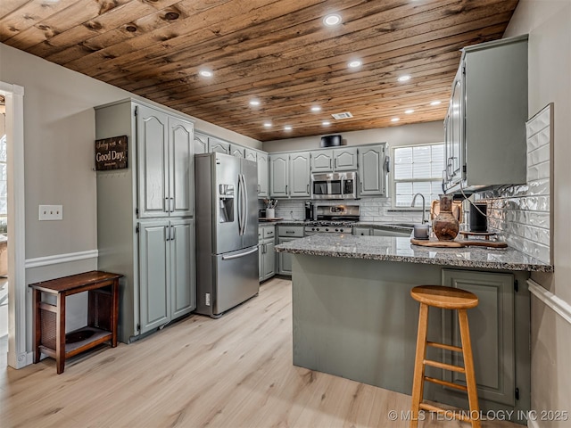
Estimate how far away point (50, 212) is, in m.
2.566
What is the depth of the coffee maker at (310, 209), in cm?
552.3
